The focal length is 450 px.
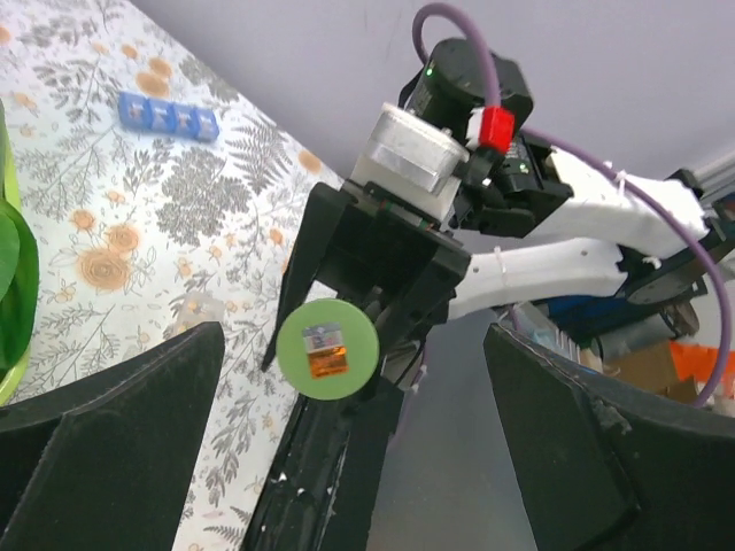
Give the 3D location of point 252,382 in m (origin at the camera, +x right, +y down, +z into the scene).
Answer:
(-0.111, 0.108, 0.469)

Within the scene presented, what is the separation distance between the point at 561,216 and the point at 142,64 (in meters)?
0.54

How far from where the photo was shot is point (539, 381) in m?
0.11

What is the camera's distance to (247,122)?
65.5 centimetres

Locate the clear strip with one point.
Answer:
[198,310]

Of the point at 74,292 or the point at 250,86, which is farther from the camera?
the point at 250,86

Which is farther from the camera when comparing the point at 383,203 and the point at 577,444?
the point at 383,203

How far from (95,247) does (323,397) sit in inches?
13.06

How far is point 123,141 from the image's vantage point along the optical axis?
1.659 ft

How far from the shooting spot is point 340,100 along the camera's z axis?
68.6 centimetres

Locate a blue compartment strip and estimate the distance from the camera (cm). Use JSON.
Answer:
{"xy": [169, 116], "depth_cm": 53.9}

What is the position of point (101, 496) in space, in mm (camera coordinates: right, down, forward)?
(-46, 39, 80)

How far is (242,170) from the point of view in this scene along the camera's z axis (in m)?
0.60

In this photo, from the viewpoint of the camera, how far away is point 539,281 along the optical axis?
48.6cm

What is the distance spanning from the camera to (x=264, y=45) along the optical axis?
2.138 feet

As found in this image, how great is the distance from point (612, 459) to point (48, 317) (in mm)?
431

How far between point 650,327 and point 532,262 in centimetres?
216.1

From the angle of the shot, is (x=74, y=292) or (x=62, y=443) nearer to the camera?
(x=62, y=443)

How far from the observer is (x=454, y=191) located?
0.815ft
